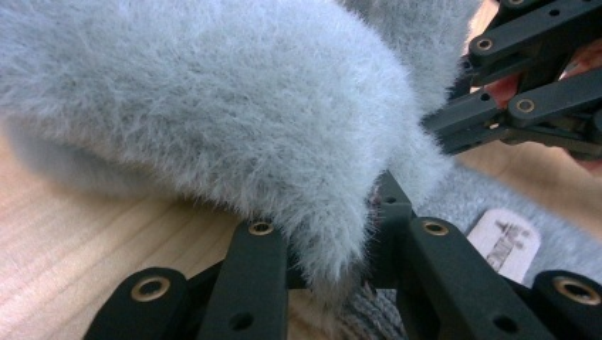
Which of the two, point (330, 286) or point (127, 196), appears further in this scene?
point (127, 196)

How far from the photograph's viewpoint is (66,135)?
2.92 inches

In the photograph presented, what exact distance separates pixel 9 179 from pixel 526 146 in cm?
29.5

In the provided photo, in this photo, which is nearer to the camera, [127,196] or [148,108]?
[148,108]

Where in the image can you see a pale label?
(509,240)

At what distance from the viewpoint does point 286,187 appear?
0.246 feet

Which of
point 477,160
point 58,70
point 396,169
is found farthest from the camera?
point 477,160

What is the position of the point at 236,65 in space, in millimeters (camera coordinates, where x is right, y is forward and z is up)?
(-16, 75, 25)

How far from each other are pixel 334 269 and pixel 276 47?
0.192ft

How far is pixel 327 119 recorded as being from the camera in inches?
3.07

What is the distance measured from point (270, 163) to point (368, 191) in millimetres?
28

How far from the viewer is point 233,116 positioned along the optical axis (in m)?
0.074

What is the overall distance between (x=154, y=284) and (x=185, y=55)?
0.052 meters

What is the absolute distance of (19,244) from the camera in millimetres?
102

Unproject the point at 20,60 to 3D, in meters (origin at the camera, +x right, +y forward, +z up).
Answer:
(-0.063, 0.069, 0.025)

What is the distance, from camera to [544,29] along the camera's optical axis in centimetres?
11.4

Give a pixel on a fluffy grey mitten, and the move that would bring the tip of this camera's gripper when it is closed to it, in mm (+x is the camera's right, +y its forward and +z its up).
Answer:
(213, 106), offset (-30, -40, 23)

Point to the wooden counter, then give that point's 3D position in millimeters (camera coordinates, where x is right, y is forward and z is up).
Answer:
(78, 240), at (-79, 108, -25)

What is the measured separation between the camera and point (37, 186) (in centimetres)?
11.1

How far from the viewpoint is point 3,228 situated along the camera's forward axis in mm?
102
